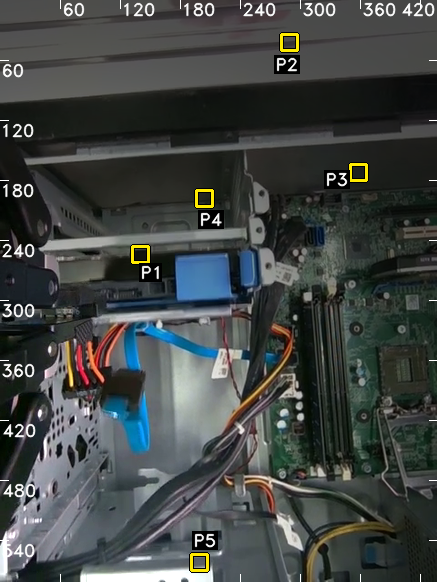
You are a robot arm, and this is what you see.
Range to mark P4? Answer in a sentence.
That's 12.8 in.

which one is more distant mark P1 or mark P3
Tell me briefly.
Mark P3, by depth.

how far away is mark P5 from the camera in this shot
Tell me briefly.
6.5 in.

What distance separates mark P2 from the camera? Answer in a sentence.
The camera is 13.8 in from mark P2.

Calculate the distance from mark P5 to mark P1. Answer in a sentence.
I get 5.8 in.

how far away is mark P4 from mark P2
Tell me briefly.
About 7.2 in, straight-line.

